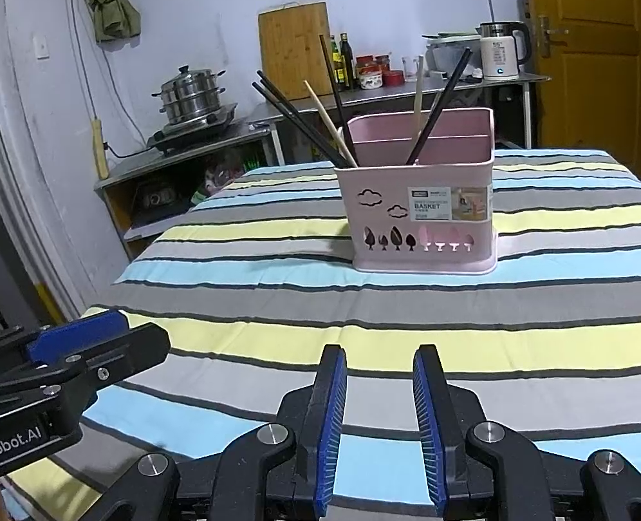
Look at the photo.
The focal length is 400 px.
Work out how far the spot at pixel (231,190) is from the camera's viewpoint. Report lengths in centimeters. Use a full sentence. The distance from the camera to the spot at pixel (231,190) is 73.3 cm.
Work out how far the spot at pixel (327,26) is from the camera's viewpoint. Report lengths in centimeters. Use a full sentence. The distance from the camera to the spot at pixel (327,26) is 151.1 cm.
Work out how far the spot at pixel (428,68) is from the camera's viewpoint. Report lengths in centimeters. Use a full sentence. The distance from the camera to the spot at pixel (428,68) is 164.2 cm.
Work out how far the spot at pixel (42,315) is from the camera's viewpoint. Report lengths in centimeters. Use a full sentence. The distance from the camera to the spot at pixel (42,315) is 131.1 cm.
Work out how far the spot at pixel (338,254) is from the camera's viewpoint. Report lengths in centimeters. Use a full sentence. The distance from the camera to the spot at pixel (338,254) is 44.0 cm.
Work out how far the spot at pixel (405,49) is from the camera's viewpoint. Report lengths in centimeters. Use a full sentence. The distance from the camera to the spot at pixel (405,49) is 161.5 cm.
